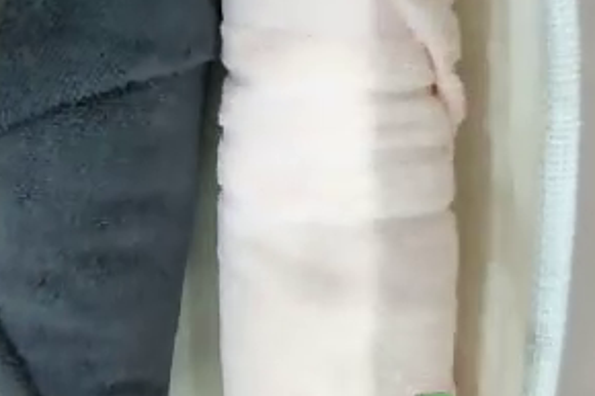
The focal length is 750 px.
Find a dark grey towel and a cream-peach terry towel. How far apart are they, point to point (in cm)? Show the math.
Dark grey towel: at (101, 15), depth: about 20.2 cm
Cream-peach terry towel: at (343, 97), depth: about 19.6 cm
Offset across the image: about 7.0 cm
Depth offset = 20.2 - 19.6 = 0.6 cm
Distance = sqrt(offset across the image^2 + depth offset^2) = sqrt(7.0^2 + 0.6^2) = 7.0 cm
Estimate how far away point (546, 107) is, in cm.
12.7
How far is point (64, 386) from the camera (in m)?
0.247
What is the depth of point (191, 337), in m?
0.297
